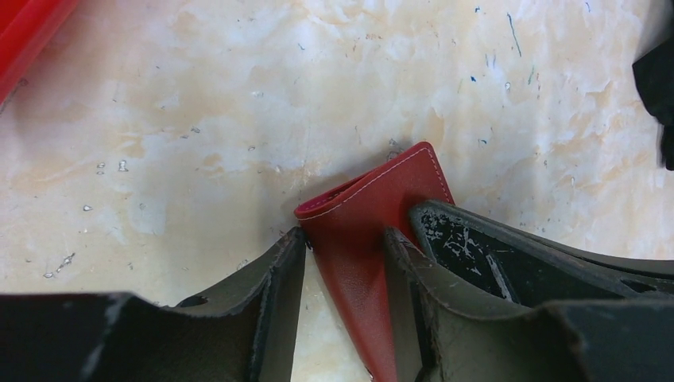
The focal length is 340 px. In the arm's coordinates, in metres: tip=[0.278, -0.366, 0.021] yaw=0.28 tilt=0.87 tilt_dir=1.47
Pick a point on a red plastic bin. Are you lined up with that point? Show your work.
Red plastic bin: at (31, 17)
Spot straight below the gripper: (342, 235)
Offset right in the image ≈ -0.095 m
Offset up in the image ≈ 0.067 m
Image right, in the arm's axes = (cos(yaw), sin(yaw)) = (cos(0.28), sin(0.28)) = (0.961, 0.276)
Image up, in the arm's axes = (-sin(yaw), cos(yaw)) = (-0.276, 0.961)
Move = offset right × image right + offset up × image up = -0.095 × (0.961, 0.276) + 0.067 × (-0.276, 0.961) = (-0.110, 0.038) m
Goal = tip + move = (0.278, -0.366) + (-0.110, 0.038) = (0.168, -0.328) m
Length of the move = √((-0.110)² + 0.038²) = 0.116 m
Lined up (within 0.02 m)? 0.116 ≥ 0.02, so no
